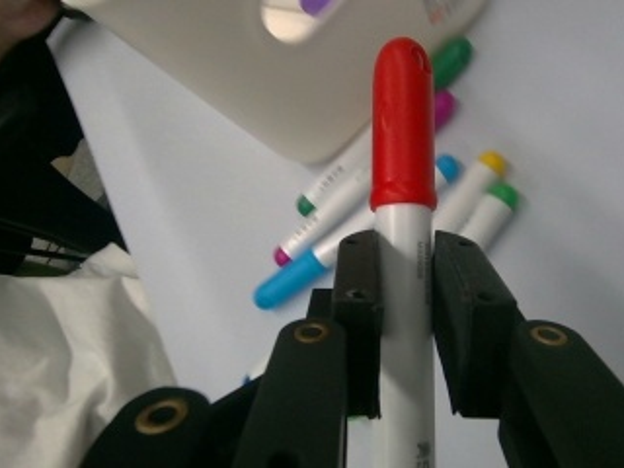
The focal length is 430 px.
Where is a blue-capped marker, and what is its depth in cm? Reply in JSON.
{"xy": [291, 277], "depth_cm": 23.8}
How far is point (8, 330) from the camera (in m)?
0.36
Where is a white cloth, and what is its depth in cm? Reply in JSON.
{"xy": [57, 351], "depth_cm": 36.8}
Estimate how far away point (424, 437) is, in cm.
8.7
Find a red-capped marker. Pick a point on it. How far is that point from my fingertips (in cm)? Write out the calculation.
Where the fingertips would meet: pixel (395, 258), depth ≈ 11.2 cm
Red-capped marker: pixel (404, 199), depth ≈ 9.5 cm
Ahead = object depth - fingertip depth = 9.5 - 11.2 = -1.7 cm
Right of the fingertips ≈ 0.1 cm
Down from the fingertips ≈ -1.4 cm
Total distance = √(ahead² + right² + down²) = √((-1.7)² + 0.1² + (-1.4)²) = 2.2 cm
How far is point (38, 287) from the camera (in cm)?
40.7
